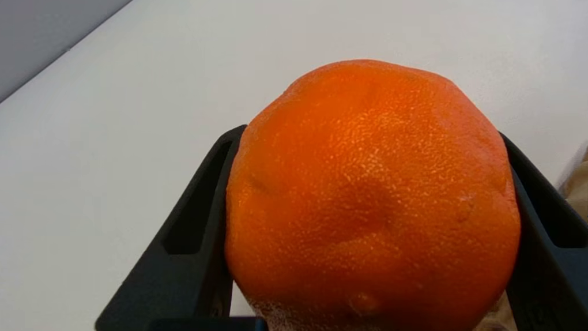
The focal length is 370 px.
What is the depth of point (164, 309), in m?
0.06
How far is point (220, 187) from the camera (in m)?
0.09
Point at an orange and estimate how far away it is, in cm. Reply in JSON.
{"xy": [373, 221], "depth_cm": 6.6}
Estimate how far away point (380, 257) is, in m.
0.07
